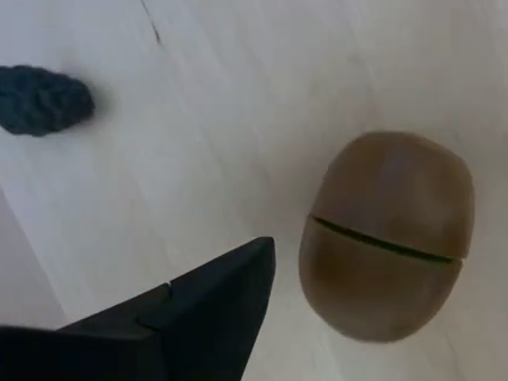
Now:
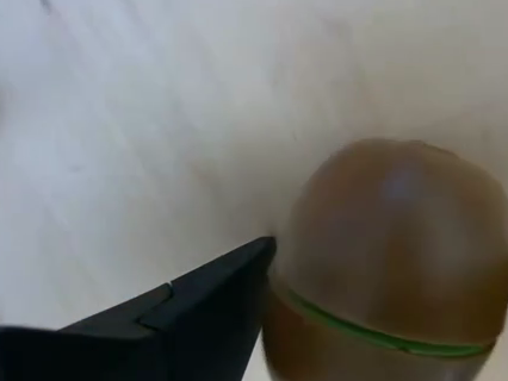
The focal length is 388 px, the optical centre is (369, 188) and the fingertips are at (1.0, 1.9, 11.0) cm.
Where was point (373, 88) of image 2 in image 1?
[378, 101]
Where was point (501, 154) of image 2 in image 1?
[468, 150]
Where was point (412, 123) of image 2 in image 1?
[404, 125]
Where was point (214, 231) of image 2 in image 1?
[264, 215]
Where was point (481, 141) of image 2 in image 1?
[453, 140]
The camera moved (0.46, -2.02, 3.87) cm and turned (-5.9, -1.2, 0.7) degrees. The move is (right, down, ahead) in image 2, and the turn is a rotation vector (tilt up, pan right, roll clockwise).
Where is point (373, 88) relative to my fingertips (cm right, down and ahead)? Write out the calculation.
Same point in image 1: (378, 101)
Lens distortion: small
Without the rotation = (378, 101) rotated by (5.9, 1.2, -0.7) degrees = (385, 58)
Disparity in y = 58 - 88 = -30 px
Pixels from centre = 58 - 188 = -130 px
Depth = (focal length * move down - pixels from centre * move ahead) / disparity = (388 * (-2.02) - (-130) * 3.87) / (-30) = (-783.76 - (-503.1)) / (-30) = -280.66 / (-30) = 9.4 cm
Right of the camera = (x - centre x) * depth / focal length = (373 - 369) * 9.4 / 388 = 0.1 cm
Down from the camera = (y - centre y) * depth / focal length = (88 - 188) * 9.4 / 388 = -2.4 cm
From the fingertips = (right, down, depth) - fingertips = (0.1, -2.4, 9.4) - (1.0, 1.9, 11.0) = (-0.9, -4.3, -1.6) cm
Between the fingers? no
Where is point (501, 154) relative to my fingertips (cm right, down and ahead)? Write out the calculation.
Same point in image 1: (468, 150)
Lens distortion: small
Without the rotation = (468, 150) rotated by (5.9, 1.2, -0.7) degrees = (478, 107)
Disparity in y = 107 - 154 = -47 px
Pixels from centre = 107 - 188 = -81 px
Depth = (focal length * move down - pixels from centre * move ahead) / disparity = (388 * (-2.02) - (-81) * 3.87) / (-47) = (-783.76 - (-313.47)) / (-47) = -470.29 / (-47) = 10.0 cm
Right of the camera = (x - centre x) * depth / focal length = (501 - 369) * 10.0 / 388 = 3.4 cm
Down from the camera = (y - centre y) * depth / focal length = (154 - 188) * 10.0 / 388 = -0.9 cm
From the fingertips = (right, down, depth) - fingertips = (3.4, -0.9, 10.0) - (1.0, 1.9, 11.0) = (2.4, -2.8, -1.0) cm
Between the fingers? no
